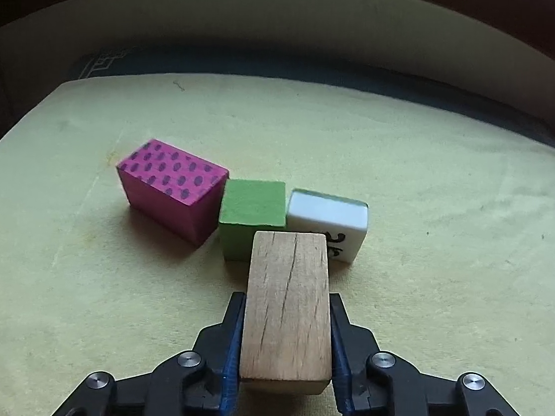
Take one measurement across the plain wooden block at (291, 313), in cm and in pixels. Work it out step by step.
Real size ≈ 2.9 cm
Edge pixels: (245, 312), (330, 314)
Apparent size = √((330 - 245)² + (314 - 312)²) = 85 px
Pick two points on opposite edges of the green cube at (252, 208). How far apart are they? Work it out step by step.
Real size ≈ 3.3 cm
Edge pixels: (250, 251), (254, 180)
Apparent size = √((254 - 250)² + (251 - 180)²) = 71 px
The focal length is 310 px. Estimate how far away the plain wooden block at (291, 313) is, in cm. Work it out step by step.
Distance from the camera = focal length × real size / apparent size = 310 × 2.9 / 85 = 10.6 cm
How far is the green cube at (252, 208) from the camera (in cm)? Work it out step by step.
Distance from the camera = focal length × real size / apparent size = 310 × 3.3 / 71 = 14.4 cm
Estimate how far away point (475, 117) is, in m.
0.30
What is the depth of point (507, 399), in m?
0.10
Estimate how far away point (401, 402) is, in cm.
6.0
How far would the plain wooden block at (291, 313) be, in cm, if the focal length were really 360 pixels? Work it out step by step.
Distance from the camera = focal length × real size / apparent size = 360 × 2.9 / 85 = 12.3 cm
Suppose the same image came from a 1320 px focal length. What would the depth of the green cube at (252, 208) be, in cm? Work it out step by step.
Distance from the camera = focal length × real size / apparent size = 1320 × 3.3 / 71 = 61.4 cm
